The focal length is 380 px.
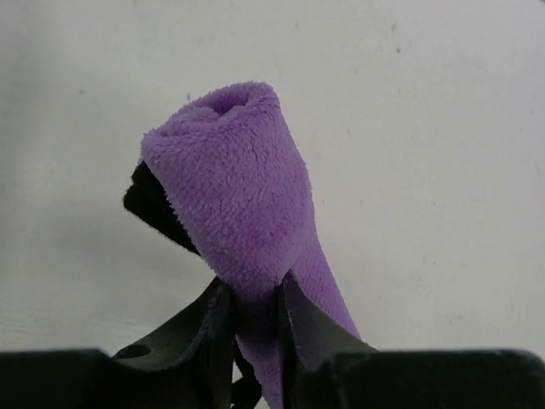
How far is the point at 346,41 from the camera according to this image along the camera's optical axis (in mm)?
380

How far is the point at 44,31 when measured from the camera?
0.265 m

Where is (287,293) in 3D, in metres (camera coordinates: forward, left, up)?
(0.111, -0.005, -0.026)

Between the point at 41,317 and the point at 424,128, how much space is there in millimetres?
396

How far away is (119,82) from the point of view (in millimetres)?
283

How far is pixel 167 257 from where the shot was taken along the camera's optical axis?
0.284 m

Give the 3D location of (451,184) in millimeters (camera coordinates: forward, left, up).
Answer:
(423, -205, 23)

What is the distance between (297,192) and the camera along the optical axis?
0.400 feet

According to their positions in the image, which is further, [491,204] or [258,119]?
[491,204]

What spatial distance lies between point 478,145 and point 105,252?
1.402ft

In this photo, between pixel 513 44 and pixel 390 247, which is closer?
pixel 390 247

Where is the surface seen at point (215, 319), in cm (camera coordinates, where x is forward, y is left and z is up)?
(9.3, 1.4, -2.8)

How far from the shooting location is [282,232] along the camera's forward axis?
0.394ft

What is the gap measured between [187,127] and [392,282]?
317 millimetres

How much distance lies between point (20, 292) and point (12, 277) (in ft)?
0.034

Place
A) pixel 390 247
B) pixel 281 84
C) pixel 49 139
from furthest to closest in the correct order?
1. pixel 390 247
2. pixel 281 84
3. pixel 49 139

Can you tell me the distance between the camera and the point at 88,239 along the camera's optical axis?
0.263 m

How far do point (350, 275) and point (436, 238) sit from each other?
123 mm

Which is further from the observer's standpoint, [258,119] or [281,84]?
[281,84]

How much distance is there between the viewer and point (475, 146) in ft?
1.471

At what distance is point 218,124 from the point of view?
0.354ft

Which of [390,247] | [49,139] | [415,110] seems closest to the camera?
[49,139]

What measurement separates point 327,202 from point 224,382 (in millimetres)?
274
